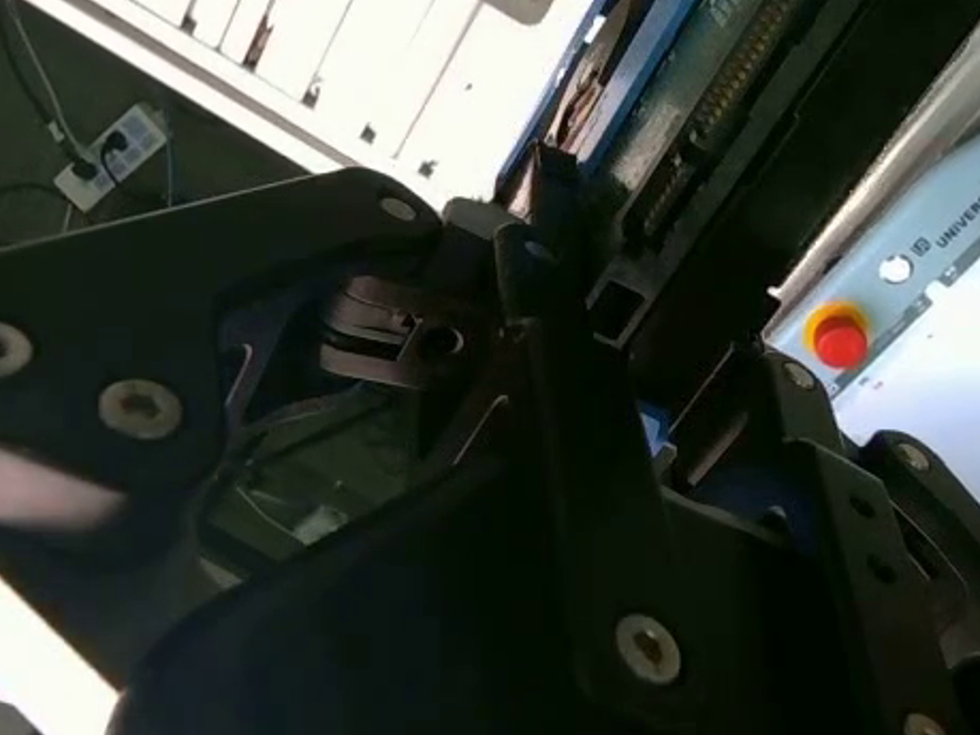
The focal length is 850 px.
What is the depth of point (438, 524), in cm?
7.4
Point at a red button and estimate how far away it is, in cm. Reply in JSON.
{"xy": [840, 336], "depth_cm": 47.8}
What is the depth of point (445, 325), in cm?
11.2
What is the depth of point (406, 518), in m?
0.073
